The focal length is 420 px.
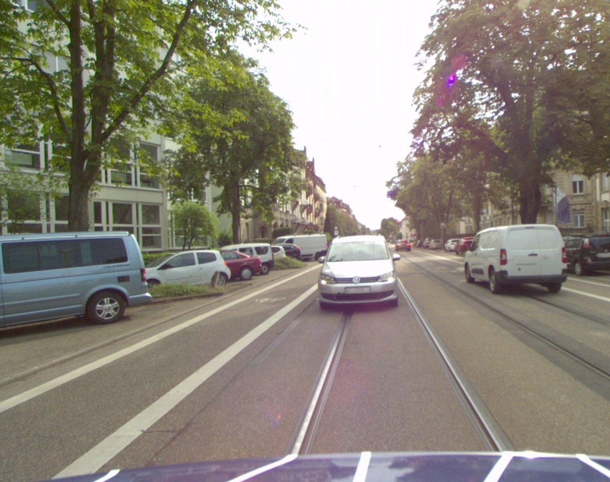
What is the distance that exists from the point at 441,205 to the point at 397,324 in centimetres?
4583

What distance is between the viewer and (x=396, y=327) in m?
7.78

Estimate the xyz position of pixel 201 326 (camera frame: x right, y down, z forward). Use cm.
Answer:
(-206, 181, 931)

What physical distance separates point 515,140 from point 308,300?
15.4 metres

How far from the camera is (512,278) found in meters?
8.98

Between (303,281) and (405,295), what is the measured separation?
22.4ft

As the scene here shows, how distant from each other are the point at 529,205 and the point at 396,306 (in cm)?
1654

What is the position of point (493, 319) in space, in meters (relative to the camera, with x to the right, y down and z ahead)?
(3.81, 1.58, 7.89)

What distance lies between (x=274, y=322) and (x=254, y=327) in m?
0.52

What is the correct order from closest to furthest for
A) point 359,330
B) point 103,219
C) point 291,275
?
1. point 359,330
2. point 291,275
3. point 103,219

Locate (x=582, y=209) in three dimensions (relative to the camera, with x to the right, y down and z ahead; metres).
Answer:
(29.51, -3.36, 40.41)

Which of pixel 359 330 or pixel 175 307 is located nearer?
pixel 359 330

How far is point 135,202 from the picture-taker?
2665 centimetres

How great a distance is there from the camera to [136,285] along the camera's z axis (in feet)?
32.3

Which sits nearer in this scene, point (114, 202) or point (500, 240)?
point (500, 240)

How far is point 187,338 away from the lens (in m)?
8.20

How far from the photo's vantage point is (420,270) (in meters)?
20.8

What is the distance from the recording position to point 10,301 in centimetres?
863

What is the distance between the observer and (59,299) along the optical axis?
29.7 feet

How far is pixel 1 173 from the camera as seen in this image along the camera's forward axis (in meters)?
20.0

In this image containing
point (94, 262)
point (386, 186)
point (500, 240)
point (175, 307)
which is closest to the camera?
point (94, 262)

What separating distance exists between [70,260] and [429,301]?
8100 mm

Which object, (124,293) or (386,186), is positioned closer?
(124,293)
